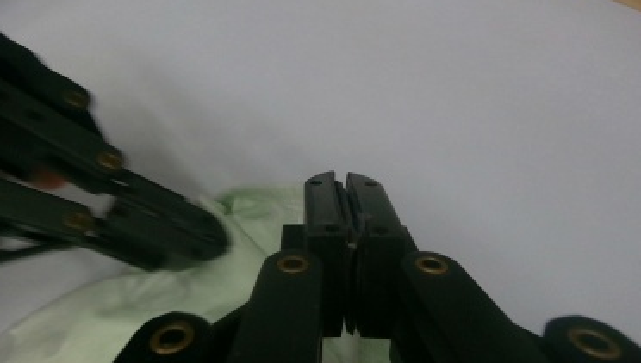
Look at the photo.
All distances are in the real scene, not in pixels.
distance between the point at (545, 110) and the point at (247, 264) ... 7.5 inches
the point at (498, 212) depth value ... 7.4 inches
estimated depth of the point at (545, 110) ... 8.8 inches
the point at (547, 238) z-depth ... 7.2 inches
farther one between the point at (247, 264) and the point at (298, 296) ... the point at (247, 264)
